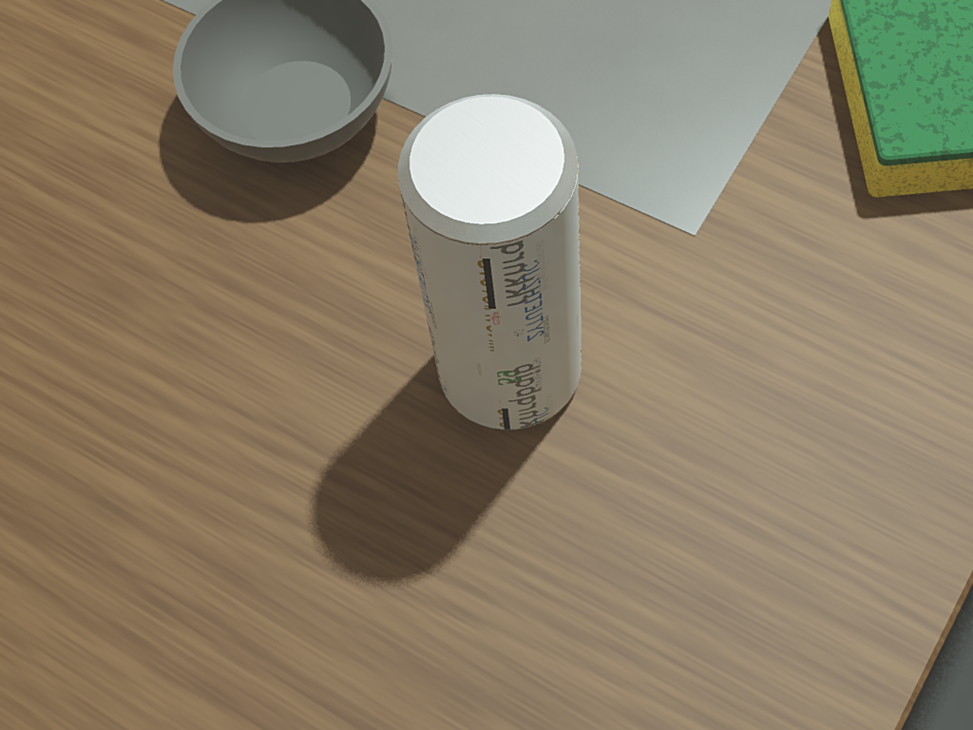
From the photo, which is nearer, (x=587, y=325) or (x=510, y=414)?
(x=510, y=414)

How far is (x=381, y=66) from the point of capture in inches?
22.95

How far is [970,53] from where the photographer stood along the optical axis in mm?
561

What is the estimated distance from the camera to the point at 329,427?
0.536 metres

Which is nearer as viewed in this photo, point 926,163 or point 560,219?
point 560,219

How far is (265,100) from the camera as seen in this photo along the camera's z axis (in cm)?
60.2

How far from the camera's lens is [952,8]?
572 mm

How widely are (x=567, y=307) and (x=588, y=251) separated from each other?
0.319 feet

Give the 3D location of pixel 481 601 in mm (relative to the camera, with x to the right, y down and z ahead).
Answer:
(-2, 81, 501)

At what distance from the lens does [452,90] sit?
0.603 meters

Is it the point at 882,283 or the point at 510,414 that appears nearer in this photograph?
the point at 510,414

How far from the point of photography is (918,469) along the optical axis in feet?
1.683

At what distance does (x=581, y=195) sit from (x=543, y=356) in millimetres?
114

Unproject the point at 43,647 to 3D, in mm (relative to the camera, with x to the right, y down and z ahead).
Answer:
(-153, 98, 504)

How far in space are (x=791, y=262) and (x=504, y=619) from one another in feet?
0.581

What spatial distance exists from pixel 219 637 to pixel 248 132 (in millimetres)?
210

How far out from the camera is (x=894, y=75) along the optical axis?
21.99 inches
